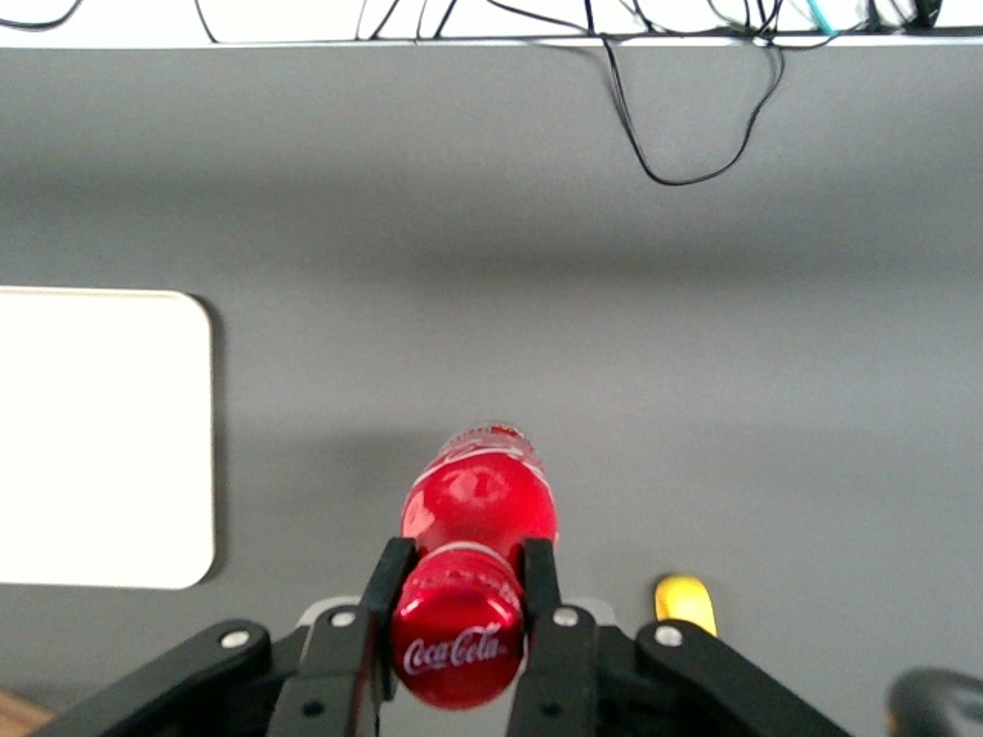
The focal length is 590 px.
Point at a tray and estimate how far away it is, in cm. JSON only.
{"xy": [102, 438], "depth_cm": 52.0}
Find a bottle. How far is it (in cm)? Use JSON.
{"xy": [476, 570], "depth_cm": 11.9}
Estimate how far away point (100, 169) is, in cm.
50.2
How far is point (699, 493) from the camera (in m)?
0.524
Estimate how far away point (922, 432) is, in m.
0.520
